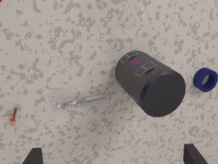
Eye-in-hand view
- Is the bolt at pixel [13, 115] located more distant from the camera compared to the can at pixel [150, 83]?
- Yes.
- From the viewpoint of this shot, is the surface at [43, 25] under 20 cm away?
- No.
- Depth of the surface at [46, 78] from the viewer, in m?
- Roughly 0.375 m.
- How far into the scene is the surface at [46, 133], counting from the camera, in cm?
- Roughly 41.4 cm.
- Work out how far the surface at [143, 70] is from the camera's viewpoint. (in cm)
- Roughly 33.2 cm.
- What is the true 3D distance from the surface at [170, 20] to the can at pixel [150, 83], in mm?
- Roughly 157 mm.
